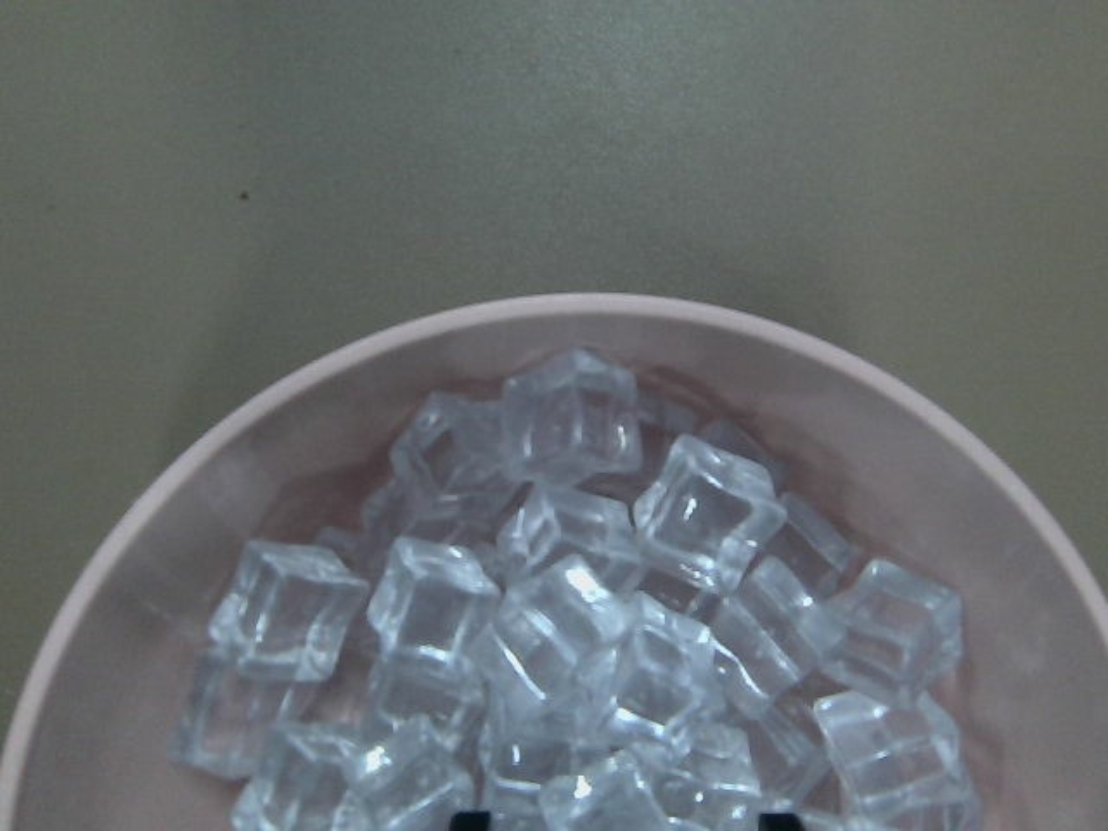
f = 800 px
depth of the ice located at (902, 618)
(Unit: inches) That's 6.8in.
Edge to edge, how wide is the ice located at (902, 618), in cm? Close to 3.0cm.
